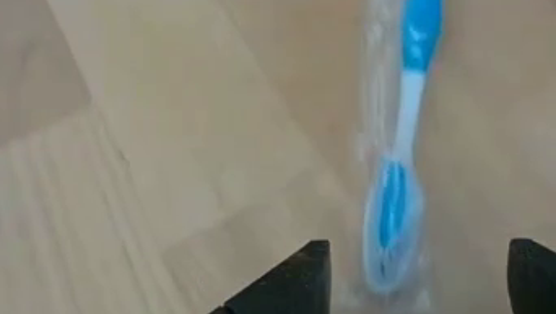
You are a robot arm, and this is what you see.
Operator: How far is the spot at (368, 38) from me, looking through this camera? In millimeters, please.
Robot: 159 mm, roughly.
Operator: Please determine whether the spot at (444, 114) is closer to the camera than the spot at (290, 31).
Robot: yes
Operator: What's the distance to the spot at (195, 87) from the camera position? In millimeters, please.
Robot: Around 157 mm.
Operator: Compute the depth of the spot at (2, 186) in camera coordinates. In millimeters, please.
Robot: Close to 148 mm.
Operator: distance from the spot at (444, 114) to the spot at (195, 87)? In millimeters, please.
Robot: Straight line: 71 mm.
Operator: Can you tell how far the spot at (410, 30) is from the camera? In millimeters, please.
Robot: Close to 156 mm.
